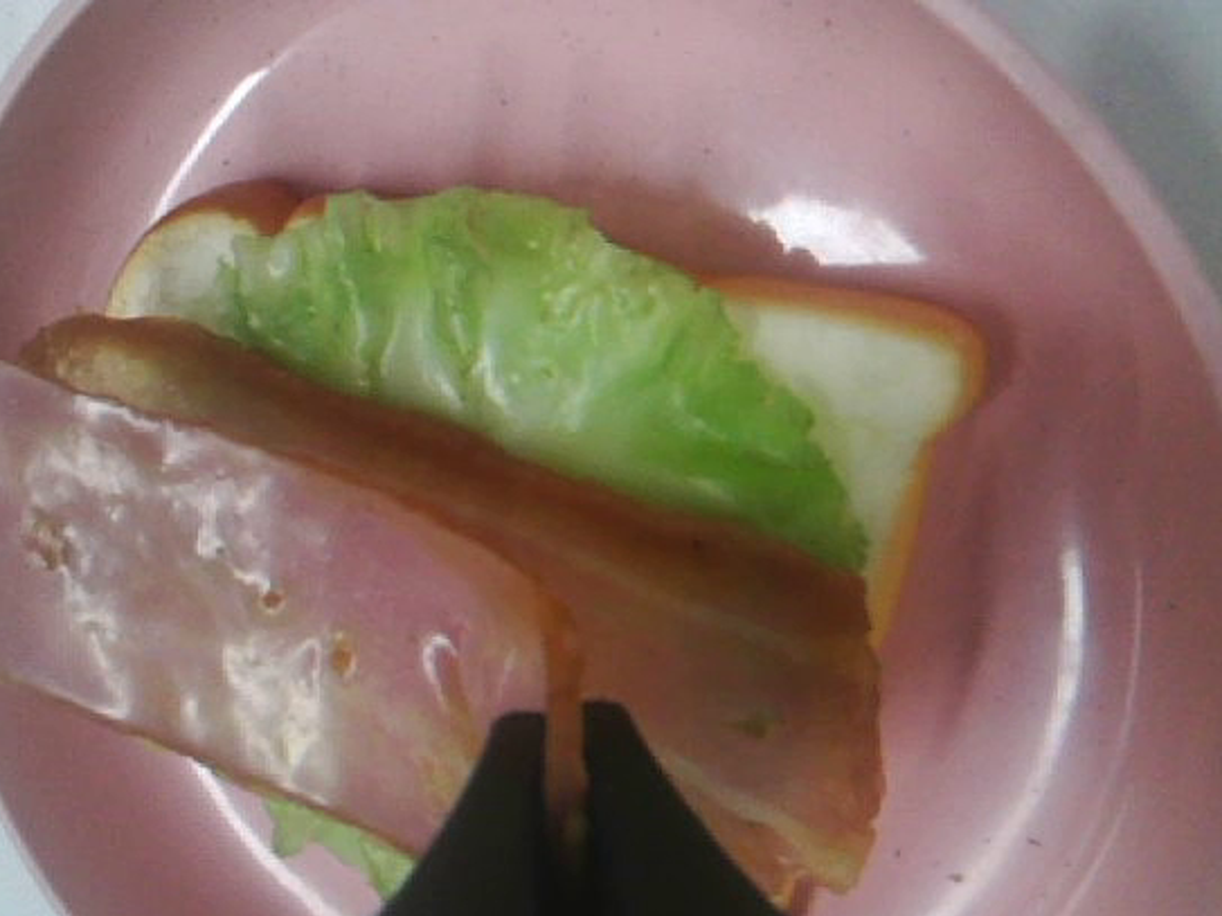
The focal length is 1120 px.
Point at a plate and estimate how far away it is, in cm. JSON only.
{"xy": [1063, 878], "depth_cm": 15.4}
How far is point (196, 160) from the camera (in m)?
0.184
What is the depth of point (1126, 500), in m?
0.139
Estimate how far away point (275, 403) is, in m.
0.148
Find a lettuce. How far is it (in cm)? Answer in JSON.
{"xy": [478, 309], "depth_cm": 14.7}
